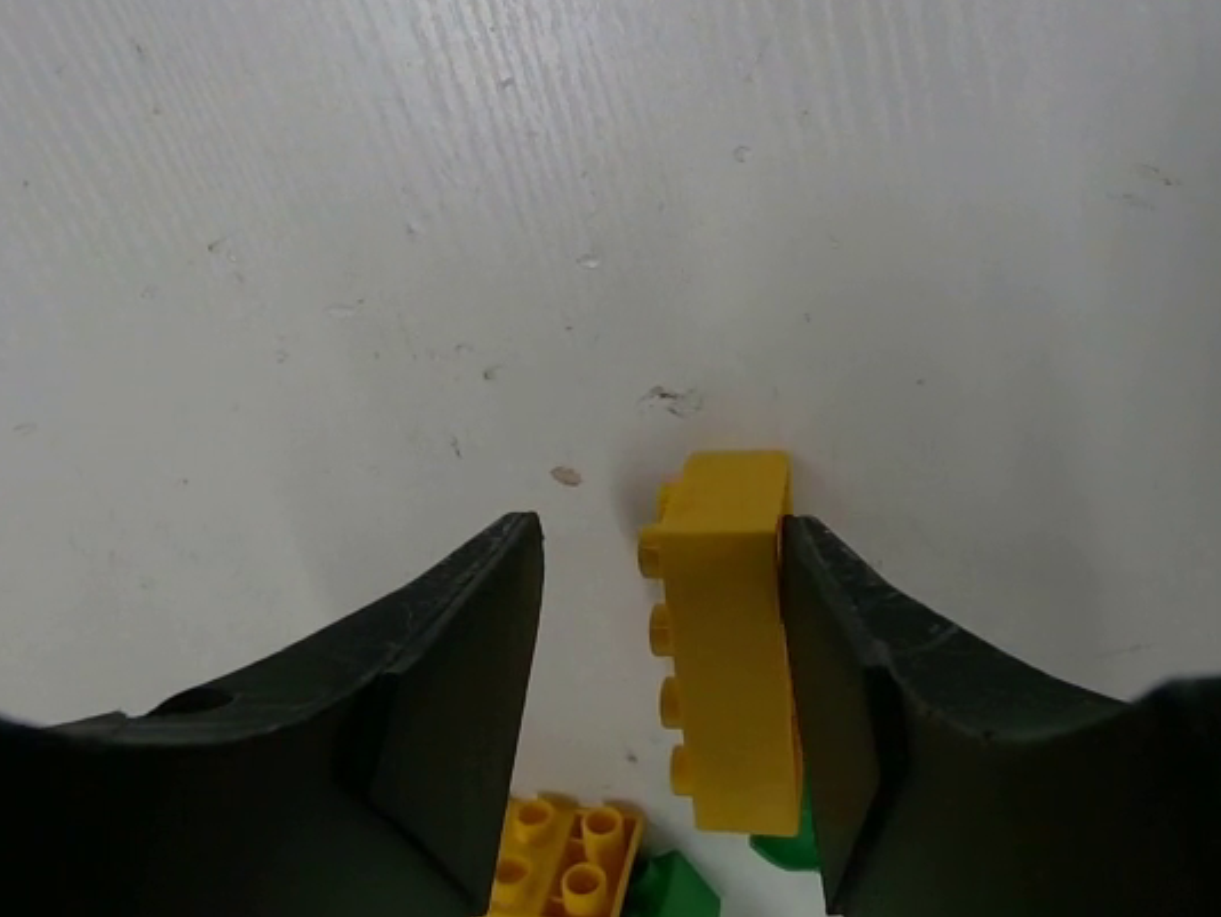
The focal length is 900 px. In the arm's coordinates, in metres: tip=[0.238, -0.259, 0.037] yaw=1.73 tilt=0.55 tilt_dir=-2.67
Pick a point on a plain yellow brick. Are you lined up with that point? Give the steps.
Plain yellow brick: at (725, 641)
Going straight down, the gripper lands at: (655, 533)
Error right in the picture ≈ 0.014 m
Error up in the picture ≈ -0.016 m
Picture right, in the arm's axes = (cos(yaw), sin(yaw)) = (cos(1.73), sin(1.73)) = (-0.159, 0.987)
Picture up, in the arm's axes = (-sin(yaw), cos(yaw)) = (-0.987, -0.159)
Move = error right · picture right + error up · picture up = 0.014 · (-0.159, 0.987) + (-0.016) · (-0.987, -0.159) = (0.014, 0.016) m
New position = tip + move = (0.238, -0.259) + (0.014, 0.016) = (0.252, -0.243) m
Length of the move = √(0.014² + 0.016²) = 0.021 m
Lined up (within 0.02 m)? 0.021 ≥ 0.02, so no
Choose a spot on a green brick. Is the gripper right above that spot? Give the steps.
Green brick: at (680, 915)
Going straight down, the gripper lands at: (655, 533)
Error right in the picture ≈ 0.001 m
Error up in the picture ≈ -0.102 m
Picture right, in the arm's axes = (cos(yaw), sin(yaw)) = (cos(1.73), sin(1.73)) = (-0.159, 0.987)
Picture up, in the arm's axes = (-sin(yaw), cos(yaw)) = (-0.987, -0.159)
Move = error right · picture right + error up · picture up = 0.001 · (-0.159, 0.987) + (-0.102) · (-0.987, -0.159) = (0.101, 0.017) m
New position = tip + move = (0.238, -0.259) + (0.101, 0.017) = (0.339, -0.242) m
Length of the move = √(0.101² + 0.017²) = 0.102 m
Lined up (within 0.02 m)? 0.102 ≥ 0.02, so no
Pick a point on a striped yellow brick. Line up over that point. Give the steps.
Striped yellow brick: at (552, 881)
Going straight down, the gripper lands at: (655, 533)
Error right in the picture ≈ -0.025 m
Error up in the picture ≈ -0.087 m
Picture right, in the arm's axes = (cos(yaw), sin(yaw)) = (cos(1.73), sin(1.73)) = (-0.159, 0.987)
Picture up, in the arm's axes = (-sin(yaw), cos(yaw)) = (-0.987, -0.159)
Move = error right · picture right + error up · picture up = -0.025 · (-0.159, 0.987) + (-0.087) · (-0.987, -0.159) = (0.090, -0.011) m
New position = tip + move = (0.238, -0.259) + (0.090, -0.011) = (0.328, -0.270) m
Length of the move = √(0.090² + (-0.011)²) = 0.091 m
Lined up before moving (within 0.02 m)? 0.091 ≥ 0.02, so no
